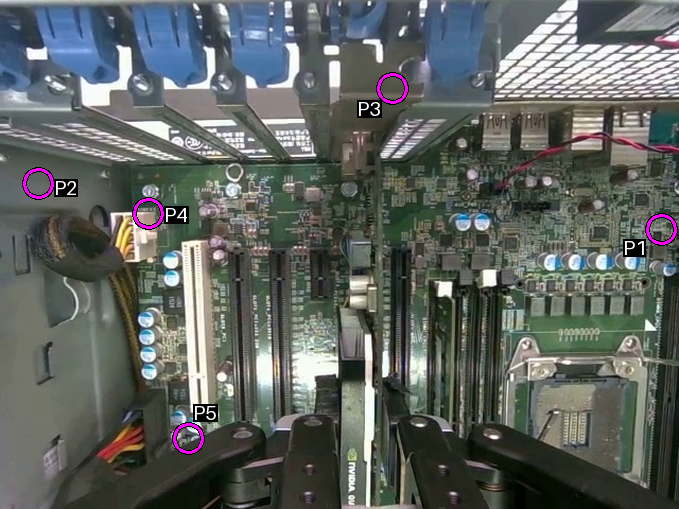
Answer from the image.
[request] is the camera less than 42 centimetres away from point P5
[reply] yes
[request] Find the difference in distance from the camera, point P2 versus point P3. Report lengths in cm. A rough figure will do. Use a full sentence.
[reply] Relative to the camera, point P2 is deeper than point P3 by 5 centimetres.
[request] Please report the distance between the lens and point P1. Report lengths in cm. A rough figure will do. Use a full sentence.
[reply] The camera's distance to point P1 comes out to 21 centimetres.
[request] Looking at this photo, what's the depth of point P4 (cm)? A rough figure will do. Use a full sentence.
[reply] Point P4 sits 20 centimetres from the camera.
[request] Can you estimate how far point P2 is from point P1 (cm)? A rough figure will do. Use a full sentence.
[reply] A string stretched from point P1 to point P2 would measure 29 centimetres.
